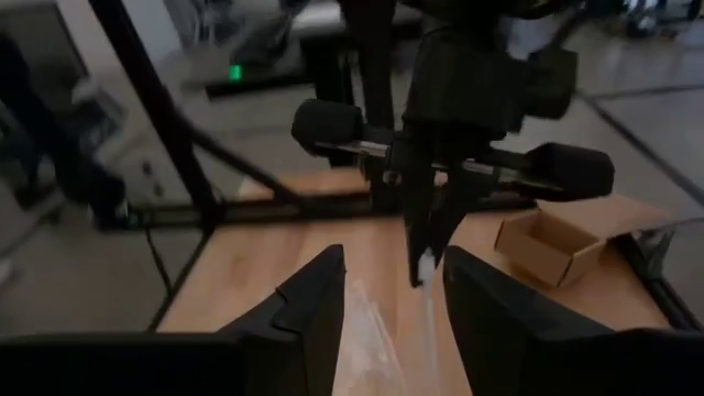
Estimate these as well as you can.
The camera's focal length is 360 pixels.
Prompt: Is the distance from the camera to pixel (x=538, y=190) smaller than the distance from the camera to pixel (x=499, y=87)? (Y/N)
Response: N

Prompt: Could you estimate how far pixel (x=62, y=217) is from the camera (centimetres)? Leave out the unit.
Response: 218.5

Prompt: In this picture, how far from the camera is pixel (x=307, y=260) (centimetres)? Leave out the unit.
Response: 62.7

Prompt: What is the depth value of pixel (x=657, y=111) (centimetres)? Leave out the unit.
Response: 223.3

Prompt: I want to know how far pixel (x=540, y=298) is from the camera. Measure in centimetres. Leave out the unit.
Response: 6.9

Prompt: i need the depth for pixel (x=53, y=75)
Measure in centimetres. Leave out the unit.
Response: 185.9

